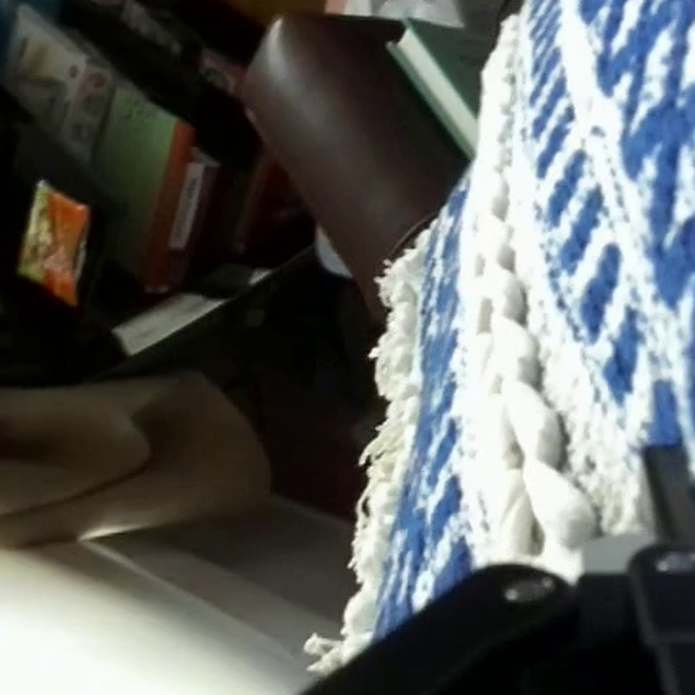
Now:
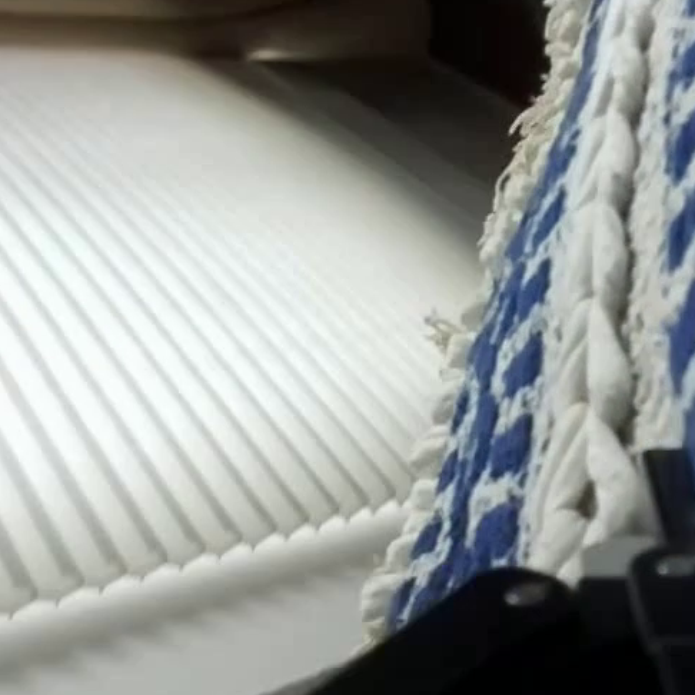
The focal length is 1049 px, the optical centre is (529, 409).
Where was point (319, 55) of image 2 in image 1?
[157, 521]
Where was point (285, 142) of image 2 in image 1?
[123, 626]
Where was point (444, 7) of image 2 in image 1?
[281, 451]
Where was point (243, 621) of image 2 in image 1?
out of view
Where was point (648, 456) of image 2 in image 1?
moved
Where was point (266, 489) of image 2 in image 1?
out of view
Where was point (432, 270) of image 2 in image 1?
out of view
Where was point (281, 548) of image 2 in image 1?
out of view
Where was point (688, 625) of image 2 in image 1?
on the gripper
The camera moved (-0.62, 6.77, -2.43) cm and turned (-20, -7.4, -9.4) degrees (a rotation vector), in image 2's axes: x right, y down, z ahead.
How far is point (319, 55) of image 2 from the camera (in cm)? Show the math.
Same point in image 1: (157, 521)
Lens distortion: small
Corrected for the turn = (157, 521) rotated by (20, 7.4, 9.4) degrees = (312, 101)
Parallax in y = 101 - 55 = 46 px
Pixels from centre = 101 - 409 = -308 px
Depth = (focal length · move down - pixels from centre · move ahead) / parallax = (1049 · 6.77 - (-308) · (-2.43)) / 46 = (7101.73 - 748.44) / 46 = 6353.29 / 46 = 138.1 cm
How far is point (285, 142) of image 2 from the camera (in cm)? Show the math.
Same point in image 1: (123, 626)
Lens distortion: small
Corrected for the turn = (123, 626) rotated by (20, 7.4, 9.4) degrees = (274, 200)
Parallax in y = 200 - 142 = 58 px
Pixels from centre = 200 - 409 = -209 px
Depth = (focal length · move down - pixels from centre · move ahead) / parallax = (1049 · 6.77 - (-209) · (-2.43)) / 58 = (7101.73 - 507.87) / 58 = 6593.86 / 58 = 113.7 cm
